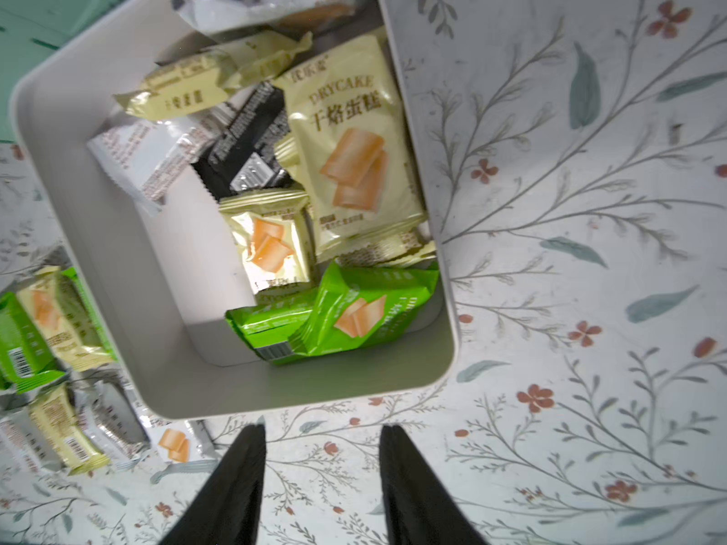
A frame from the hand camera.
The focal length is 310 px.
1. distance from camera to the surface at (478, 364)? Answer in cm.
20.5
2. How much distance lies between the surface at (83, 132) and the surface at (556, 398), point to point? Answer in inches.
12.8
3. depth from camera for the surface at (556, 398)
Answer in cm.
20.5
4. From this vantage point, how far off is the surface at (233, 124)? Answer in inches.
6.2
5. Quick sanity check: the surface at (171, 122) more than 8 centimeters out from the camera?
yes
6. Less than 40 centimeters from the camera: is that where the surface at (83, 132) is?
yes
